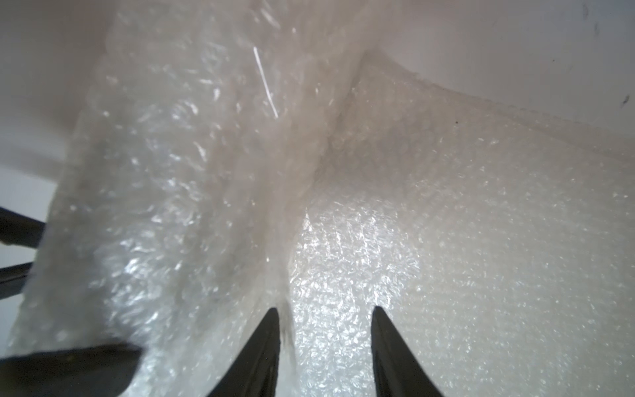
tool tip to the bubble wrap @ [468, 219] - 0.15 m
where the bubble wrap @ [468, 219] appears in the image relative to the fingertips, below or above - above
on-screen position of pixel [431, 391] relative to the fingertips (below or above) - below
